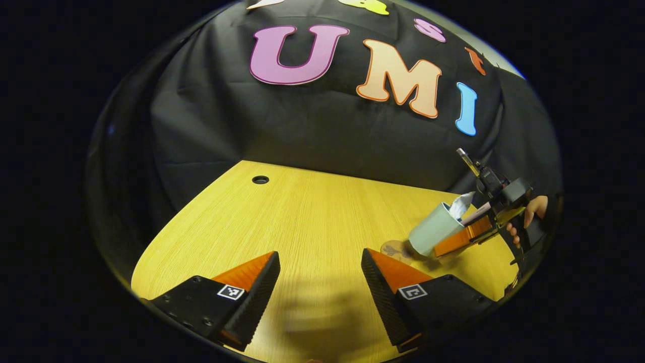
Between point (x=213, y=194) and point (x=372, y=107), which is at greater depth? point (x=372, y=107)
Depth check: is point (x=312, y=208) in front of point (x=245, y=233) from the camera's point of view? no
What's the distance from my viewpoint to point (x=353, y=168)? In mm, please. 613
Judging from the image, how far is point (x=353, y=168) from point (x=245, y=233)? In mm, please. 467
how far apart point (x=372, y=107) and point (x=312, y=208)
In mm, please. 413
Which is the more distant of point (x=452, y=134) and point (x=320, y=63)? point (x=452, y=134)
